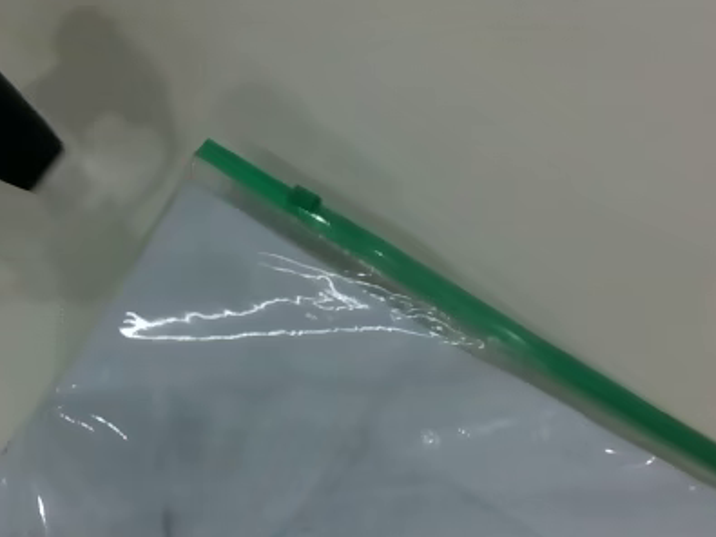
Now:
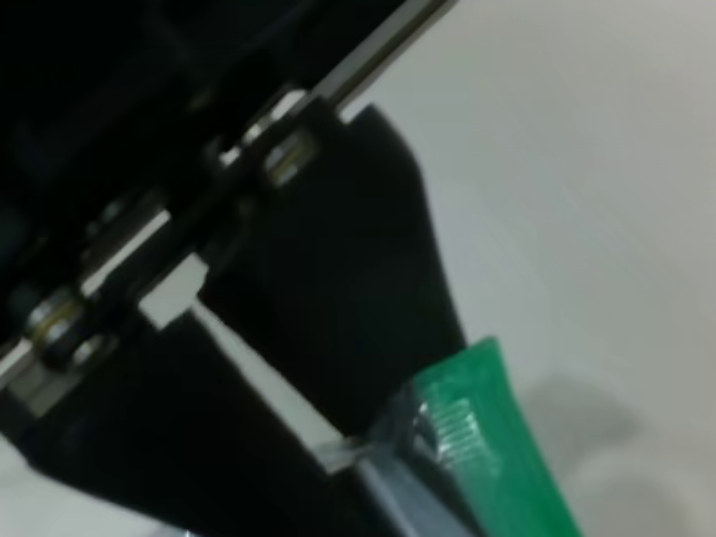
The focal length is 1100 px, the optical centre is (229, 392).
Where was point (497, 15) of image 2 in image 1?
out of view
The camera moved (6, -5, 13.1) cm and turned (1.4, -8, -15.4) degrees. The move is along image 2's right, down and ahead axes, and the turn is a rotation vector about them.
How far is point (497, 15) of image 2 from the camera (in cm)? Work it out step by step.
In image 1: out of view, so can't triangulate
Depth ~ 33.9 cm
